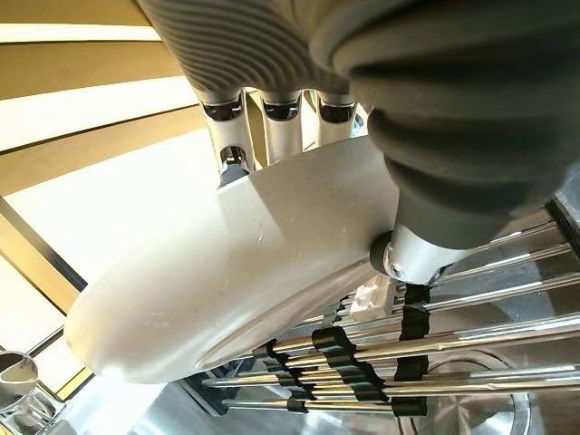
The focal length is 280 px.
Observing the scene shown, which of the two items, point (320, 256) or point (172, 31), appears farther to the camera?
point (320, 256)

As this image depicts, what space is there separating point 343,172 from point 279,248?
34 mm

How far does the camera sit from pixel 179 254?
0.091m

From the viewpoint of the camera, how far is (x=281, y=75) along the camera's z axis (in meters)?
0.079

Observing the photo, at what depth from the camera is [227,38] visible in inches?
2.56

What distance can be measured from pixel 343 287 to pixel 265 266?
1.85 inches

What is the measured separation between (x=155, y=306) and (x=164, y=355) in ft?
0.089

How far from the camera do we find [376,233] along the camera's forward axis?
106 millimetres

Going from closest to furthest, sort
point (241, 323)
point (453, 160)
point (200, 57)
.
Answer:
point (453, 160) < point (200, 57) < point (241, 323)

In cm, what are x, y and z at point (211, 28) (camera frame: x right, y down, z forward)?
(-1.9, -4.5, 6.3)

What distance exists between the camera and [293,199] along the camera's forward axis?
0.093 meters

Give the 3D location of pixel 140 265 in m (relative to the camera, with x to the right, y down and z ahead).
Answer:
(-0.051, 0.010, 0.093)

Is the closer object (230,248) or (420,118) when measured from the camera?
(420,118)

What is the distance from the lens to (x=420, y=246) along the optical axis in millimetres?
81

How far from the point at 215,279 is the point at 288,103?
0.077 m

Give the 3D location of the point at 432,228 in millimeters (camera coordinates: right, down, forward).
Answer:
(33, -1, 70)

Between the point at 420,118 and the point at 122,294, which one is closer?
the point at 420,118

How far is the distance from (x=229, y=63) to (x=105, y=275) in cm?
8.0

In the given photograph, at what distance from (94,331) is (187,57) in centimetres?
9.6

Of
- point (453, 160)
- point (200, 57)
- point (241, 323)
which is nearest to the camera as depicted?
point (453, 160)

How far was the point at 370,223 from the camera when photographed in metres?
0.103

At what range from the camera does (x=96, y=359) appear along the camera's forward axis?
0.351ft

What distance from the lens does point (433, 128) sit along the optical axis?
5.3cm
